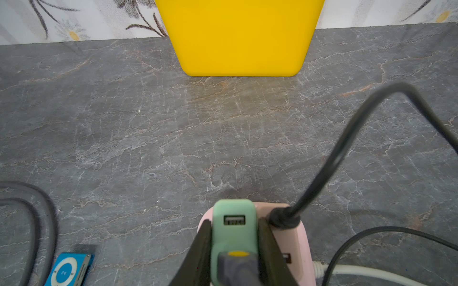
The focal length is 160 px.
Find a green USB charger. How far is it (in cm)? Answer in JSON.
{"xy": [234, 222], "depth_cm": 8.5}
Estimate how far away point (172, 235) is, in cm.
17.0
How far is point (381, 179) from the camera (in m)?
0.18
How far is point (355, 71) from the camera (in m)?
0.27
